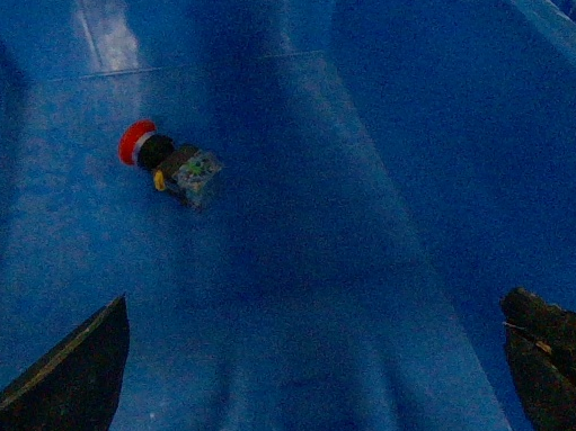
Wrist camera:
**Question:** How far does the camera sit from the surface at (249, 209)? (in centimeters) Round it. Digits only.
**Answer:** 35

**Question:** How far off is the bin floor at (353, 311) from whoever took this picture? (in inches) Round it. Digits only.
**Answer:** 12

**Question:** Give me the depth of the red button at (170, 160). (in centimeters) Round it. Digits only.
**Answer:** 33

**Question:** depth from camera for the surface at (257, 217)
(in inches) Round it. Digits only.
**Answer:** 14

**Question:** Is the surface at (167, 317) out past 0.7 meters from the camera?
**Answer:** No

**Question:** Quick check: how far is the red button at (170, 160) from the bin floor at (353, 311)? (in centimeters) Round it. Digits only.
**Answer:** 17

